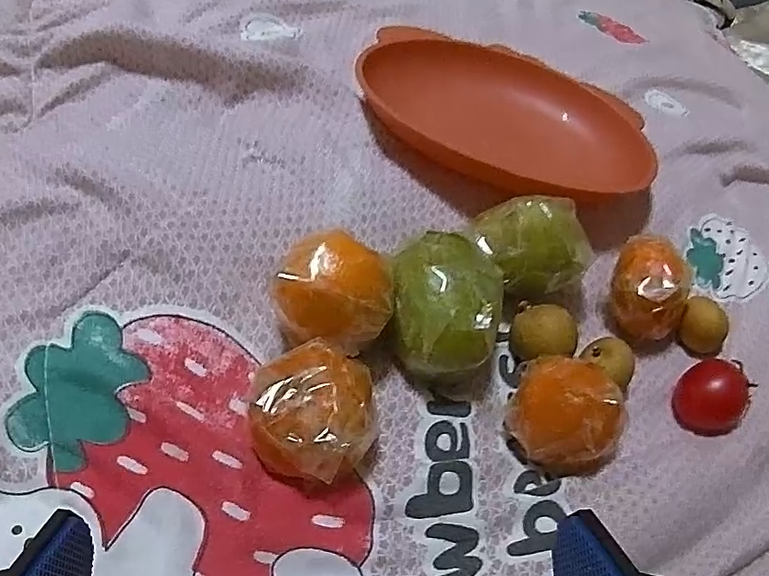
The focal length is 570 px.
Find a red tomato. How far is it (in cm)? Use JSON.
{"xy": [711, 396], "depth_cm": 18.3}
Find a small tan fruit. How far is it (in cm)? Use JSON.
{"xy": [705, 322], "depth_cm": 20.5}
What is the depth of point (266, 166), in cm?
22.6
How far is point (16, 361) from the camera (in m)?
0.166
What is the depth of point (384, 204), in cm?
22.4
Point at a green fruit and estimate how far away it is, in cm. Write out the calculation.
Position in the image: (449, 288)
Edge pixels: (446, 233), (449, 377)
Apparent size = sqrt((449 - 446)^2 + (377 - 233)^2) = 144 px
True size: about 4.8 cm
Distance = focal length * true size / apparent size = 570 * 4.8 / 144 = 19.0 cm
